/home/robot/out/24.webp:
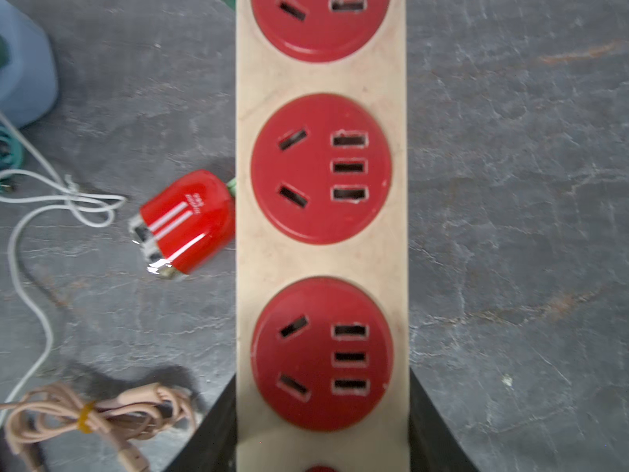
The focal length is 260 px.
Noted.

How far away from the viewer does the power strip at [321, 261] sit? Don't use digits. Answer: Seven centimetres
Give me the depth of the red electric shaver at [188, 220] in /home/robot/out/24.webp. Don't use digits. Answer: Eighteen centimetres
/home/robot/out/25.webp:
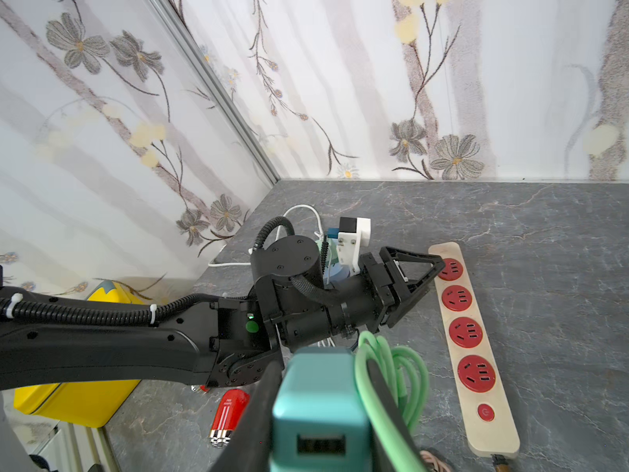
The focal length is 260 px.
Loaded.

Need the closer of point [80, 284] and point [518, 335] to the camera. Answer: Point [518, 335]
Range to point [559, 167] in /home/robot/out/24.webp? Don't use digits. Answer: Nineteen centimetres
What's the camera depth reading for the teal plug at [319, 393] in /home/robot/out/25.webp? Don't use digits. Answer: Eight centimetres
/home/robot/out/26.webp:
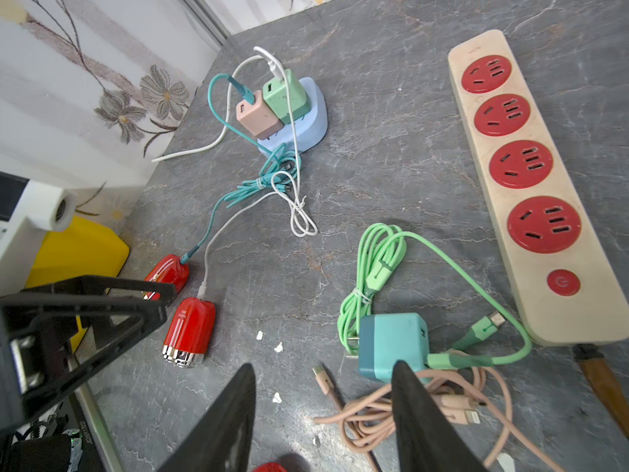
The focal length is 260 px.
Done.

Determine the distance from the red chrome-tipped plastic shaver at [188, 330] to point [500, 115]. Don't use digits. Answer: Thirty-six centimetres
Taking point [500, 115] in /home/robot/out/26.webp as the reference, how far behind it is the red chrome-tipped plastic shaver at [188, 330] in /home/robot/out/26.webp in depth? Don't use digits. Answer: Ten centimetres
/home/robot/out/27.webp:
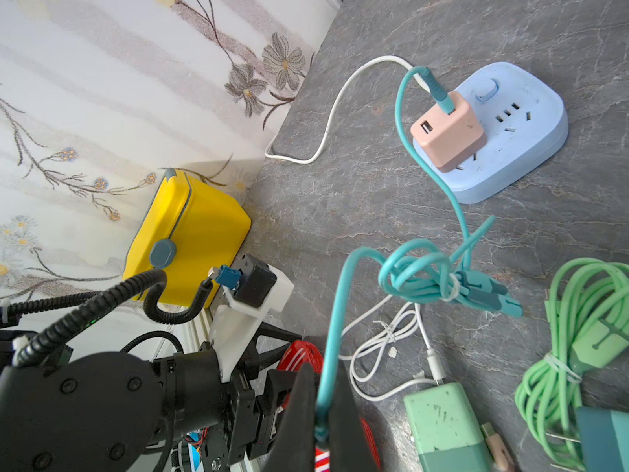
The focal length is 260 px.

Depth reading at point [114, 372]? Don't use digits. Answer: Fifteen centimetres
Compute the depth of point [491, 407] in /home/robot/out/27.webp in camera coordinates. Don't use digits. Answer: Eighteen centimetres
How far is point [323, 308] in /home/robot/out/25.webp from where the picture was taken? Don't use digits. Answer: Twenty-seven centimetres
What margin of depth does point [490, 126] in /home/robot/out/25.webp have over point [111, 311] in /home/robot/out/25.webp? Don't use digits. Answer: Twenty-two centimetres
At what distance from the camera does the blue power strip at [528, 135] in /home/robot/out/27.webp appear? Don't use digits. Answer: Nineteen centimetres
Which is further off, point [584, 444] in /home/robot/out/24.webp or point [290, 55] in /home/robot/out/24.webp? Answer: Point [584, 444] in /home/robot/out/24.webp
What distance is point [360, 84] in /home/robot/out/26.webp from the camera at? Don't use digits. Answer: Thirty-four centimetres
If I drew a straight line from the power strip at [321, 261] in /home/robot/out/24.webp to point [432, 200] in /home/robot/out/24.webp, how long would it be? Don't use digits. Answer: Fifteen centimetres
